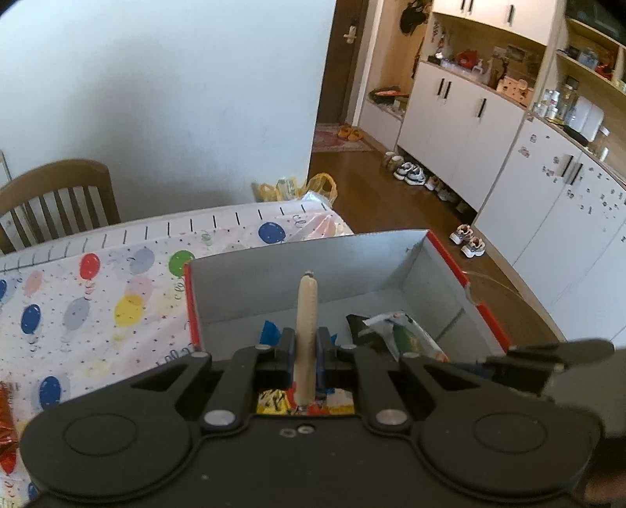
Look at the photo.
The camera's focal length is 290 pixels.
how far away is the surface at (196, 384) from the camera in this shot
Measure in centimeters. 7.6 centimeters from the camera.
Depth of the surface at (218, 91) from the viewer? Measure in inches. Estimated at 33.1 inches.
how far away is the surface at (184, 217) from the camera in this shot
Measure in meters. Its depth is about 0.440 meters.
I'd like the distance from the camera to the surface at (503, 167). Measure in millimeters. Approximately 1394 millimeters.
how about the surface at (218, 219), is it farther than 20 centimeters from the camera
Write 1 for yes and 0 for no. 1
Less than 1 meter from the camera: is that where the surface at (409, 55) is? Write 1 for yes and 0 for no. 0
